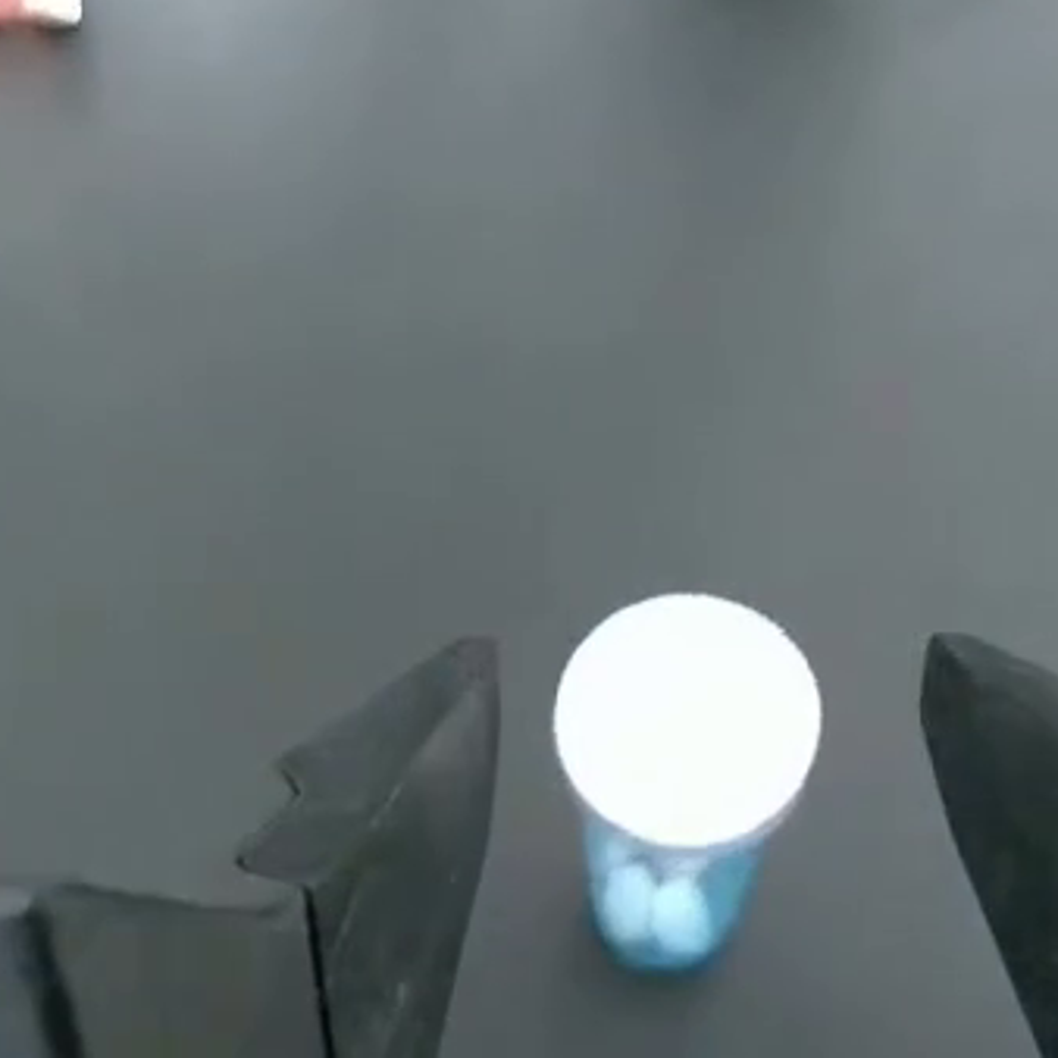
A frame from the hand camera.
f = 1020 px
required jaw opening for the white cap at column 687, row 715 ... 3 centimeters
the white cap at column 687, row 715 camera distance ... 10 centimeters
